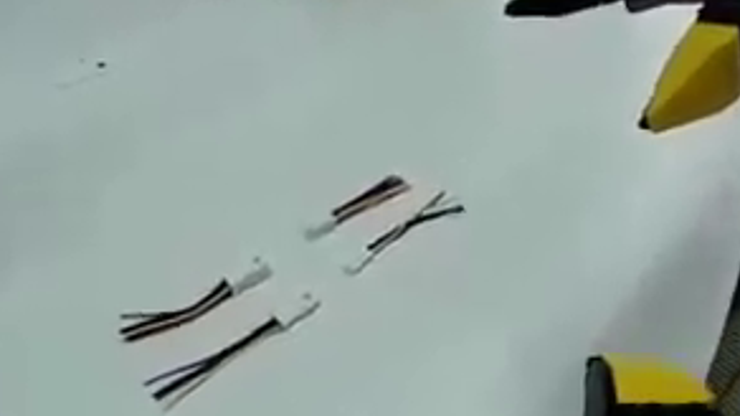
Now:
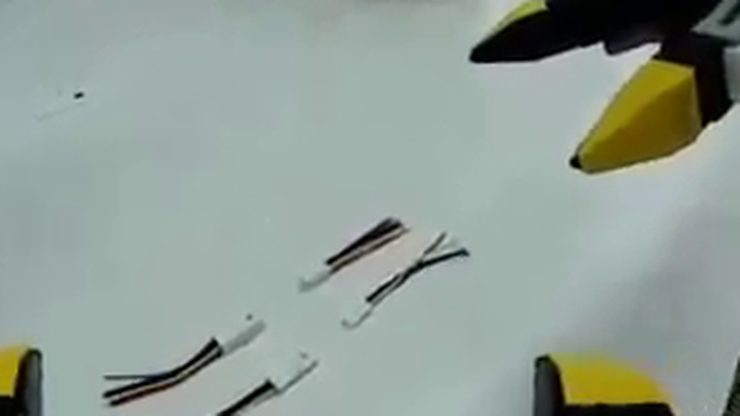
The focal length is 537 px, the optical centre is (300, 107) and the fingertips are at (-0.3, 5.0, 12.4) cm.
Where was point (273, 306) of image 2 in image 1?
[279, 251]
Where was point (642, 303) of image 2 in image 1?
[640, 272]
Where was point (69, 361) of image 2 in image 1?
[85, 303]
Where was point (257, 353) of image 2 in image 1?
[264, 294]
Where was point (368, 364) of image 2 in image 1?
[370, 308]
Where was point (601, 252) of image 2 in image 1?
[600, 217]
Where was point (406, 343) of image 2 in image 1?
[408, 291]
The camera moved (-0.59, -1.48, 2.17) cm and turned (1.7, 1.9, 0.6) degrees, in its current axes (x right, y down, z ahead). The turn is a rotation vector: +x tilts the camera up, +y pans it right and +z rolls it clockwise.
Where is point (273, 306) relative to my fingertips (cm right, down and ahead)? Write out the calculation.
In image 1: (279, 251)
Lens distortion: too large to triangulate
Estimated depth: about 28.6 cm
Right of the camera: about -1.5 cm
Down from the camera: about 11.1 cm
From the fingertips = (right, down, depth) - fingertips = (-1.5, 11.1, 28.6) - (-0.3, 5.0, 12.4) = (-1.2, 6.1, 16.2) cm
Between the fingers? no
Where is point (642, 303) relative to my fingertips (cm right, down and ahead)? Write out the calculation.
In image 1: (640, 272)
Lens distortion: too large to triangulate
Estimated depth: about 25.7 cm
Right of the camera: about 20.4 cm
Down from the camera: about 11.6 cm
From the fingertips = (right, down, depth) - fingertips = (20.4, 11.6, 25.7) - (-0.3, 5.0, 12.4) = (20.7, 6.6, 13.3) cm
Between the fingers? no
